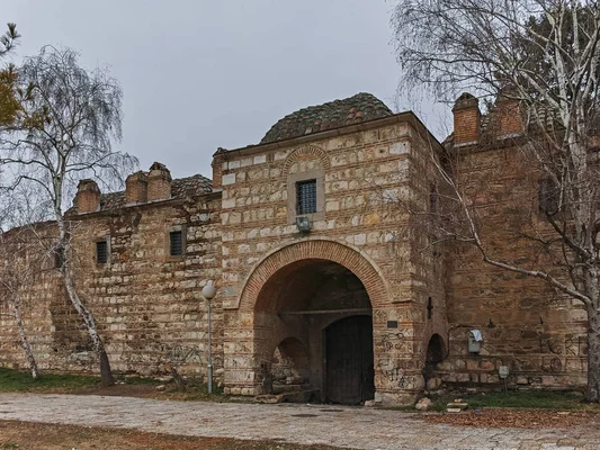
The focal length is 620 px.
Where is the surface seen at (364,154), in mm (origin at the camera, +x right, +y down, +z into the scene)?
(1366, -1499, 13293)

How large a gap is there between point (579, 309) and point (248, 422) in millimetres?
7363

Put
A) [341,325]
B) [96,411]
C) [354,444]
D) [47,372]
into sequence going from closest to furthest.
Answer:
1. [354,444]
2. [96,411]
3. [341,325]
4. [47,372]

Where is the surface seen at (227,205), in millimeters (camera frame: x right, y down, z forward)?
(-1724, -471, 14884)

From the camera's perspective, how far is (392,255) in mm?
12558

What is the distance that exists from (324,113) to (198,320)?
21.5 feet

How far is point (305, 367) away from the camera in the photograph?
52.7 feet

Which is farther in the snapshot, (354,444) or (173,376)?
(173,376)

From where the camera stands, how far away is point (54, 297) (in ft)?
66.1

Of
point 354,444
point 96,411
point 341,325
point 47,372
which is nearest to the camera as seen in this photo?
point 354,444

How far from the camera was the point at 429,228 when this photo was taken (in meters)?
12.5

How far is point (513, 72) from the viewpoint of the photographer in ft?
39.3

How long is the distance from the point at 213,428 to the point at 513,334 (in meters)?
7.16

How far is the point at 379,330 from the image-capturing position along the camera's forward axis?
12586 millimetres

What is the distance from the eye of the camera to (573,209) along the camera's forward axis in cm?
1172

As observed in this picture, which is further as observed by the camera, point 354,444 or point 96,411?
point 96,411

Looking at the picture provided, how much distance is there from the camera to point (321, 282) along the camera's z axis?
15696 millimetres

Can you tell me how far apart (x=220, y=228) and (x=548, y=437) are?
10586mm

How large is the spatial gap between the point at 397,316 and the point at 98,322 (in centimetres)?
1030

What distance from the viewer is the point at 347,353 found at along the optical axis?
52.5 ft

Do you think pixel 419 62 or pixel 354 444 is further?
pixel 419 62

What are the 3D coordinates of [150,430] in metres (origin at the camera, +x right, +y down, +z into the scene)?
(-2.34, 3.22, 9.73)

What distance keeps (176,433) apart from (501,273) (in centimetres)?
809
